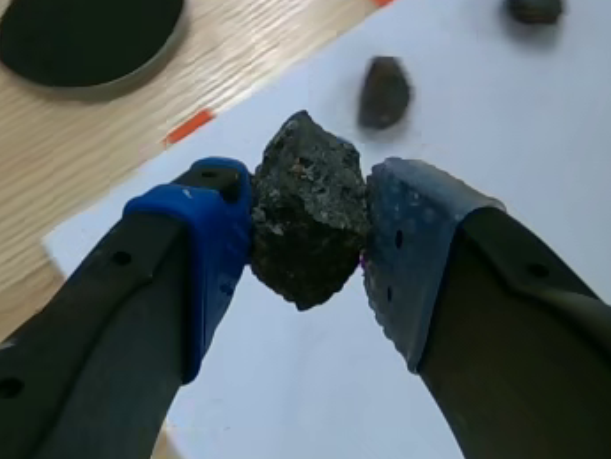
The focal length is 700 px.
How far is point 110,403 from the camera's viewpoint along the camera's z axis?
0.088 m

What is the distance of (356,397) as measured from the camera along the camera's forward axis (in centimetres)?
23.2

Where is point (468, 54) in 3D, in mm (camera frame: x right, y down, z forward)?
(62, -68, 272)

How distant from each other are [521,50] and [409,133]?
57 mm

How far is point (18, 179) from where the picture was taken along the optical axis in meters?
0.248

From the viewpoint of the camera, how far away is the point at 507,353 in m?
0.102

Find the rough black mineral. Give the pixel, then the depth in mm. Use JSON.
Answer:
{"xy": [310, 211], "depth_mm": 131}

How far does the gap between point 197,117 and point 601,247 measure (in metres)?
0.150

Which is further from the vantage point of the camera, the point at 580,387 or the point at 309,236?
the point at 309,236

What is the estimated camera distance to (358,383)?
234 mm

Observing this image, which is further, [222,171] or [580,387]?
[222,171]

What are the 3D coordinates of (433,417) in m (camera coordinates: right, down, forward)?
(0.040, 0.060, 0.232)

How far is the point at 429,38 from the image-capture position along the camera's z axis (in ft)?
0.897

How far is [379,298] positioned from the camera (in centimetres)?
14.1

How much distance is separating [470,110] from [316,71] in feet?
0.194

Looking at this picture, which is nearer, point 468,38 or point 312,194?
point 312,194

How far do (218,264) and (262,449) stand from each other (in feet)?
0.395

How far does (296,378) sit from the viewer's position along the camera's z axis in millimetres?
233
